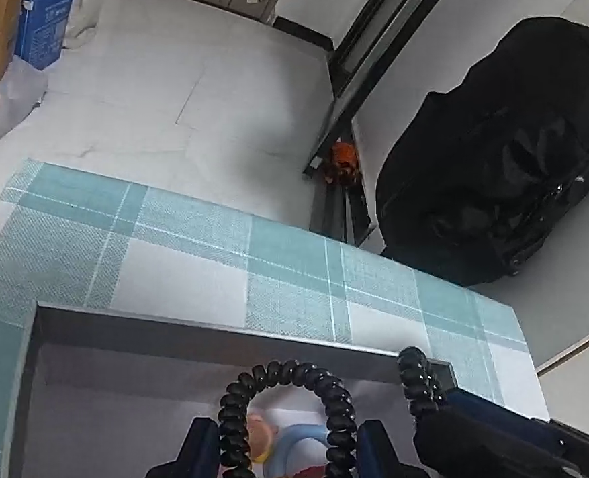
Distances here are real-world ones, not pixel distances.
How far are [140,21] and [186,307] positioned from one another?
5.799ft

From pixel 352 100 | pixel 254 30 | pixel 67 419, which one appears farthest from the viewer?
pixel 254 30

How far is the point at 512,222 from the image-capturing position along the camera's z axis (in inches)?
18.35

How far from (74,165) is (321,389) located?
0.89 metres

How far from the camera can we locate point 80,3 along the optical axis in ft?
3.45

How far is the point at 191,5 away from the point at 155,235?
7.160 feet

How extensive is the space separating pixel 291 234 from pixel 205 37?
1667 millimetres

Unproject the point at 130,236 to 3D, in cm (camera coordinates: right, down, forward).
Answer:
(-9.4, -0.4, 22.8)

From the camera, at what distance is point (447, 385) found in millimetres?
178

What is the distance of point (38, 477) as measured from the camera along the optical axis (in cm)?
12.0

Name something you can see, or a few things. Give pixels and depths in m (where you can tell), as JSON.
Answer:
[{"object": "black spiral hair tie", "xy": [287, 380]}, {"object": "black bag", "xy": [515, 169], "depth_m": 0.437}, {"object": "grey open box", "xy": [179, 333], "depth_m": 0.136}]

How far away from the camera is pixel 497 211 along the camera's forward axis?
47.1 centimetres

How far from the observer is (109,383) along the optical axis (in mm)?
153

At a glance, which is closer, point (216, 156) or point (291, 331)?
point (291, 331)

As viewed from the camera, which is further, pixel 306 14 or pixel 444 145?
pixel 306 14

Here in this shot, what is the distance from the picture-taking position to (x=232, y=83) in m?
1.42

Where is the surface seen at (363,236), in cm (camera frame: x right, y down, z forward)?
(16.3, -0.8, 98.8)

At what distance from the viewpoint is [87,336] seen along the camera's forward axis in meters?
0.13
